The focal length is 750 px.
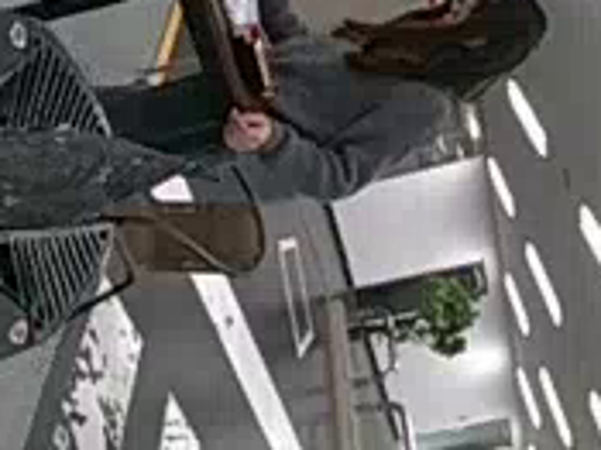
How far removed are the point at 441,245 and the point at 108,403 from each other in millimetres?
7990

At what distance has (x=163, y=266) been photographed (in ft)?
7.267

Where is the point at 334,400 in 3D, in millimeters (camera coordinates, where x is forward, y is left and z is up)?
(7996, -373, -1840)

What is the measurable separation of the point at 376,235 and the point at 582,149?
14.808 feet

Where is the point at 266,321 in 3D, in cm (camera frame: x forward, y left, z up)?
(574.3, 25.3, -72.2)

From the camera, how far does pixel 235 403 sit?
419.1cm

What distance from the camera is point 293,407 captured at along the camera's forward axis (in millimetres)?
5897

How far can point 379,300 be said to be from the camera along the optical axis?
10.409 m

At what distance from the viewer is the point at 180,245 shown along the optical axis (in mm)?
2156

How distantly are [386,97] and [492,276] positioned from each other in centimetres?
910.2

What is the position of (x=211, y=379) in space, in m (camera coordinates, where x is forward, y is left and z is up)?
(3.914, 0.452, -0.788)

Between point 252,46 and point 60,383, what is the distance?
154.8 cm

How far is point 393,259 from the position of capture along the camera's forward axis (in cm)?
1045.6

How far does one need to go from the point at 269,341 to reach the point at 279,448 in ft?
3.297

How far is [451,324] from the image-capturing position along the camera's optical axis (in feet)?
30.736

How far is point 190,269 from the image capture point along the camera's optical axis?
222.6 centimetres

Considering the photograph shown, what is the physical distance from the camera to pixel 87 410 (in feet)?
8.527

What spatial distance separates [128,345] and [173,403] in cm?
43.5

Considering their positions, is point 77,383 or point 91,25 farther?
point 91,25
